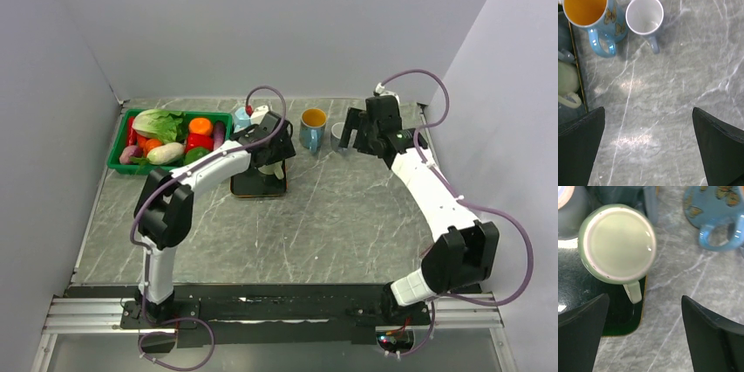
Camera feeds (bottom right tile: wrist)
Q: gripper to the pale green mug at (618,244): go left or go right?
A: left
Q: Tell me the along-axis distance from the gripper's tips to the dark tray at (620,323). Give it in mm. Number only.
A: 23
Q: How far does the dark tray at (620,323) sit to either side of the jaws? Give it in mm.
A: 45 left
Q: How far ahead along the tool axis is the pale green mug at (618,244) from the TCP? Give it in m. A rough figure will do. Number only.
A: 0.04
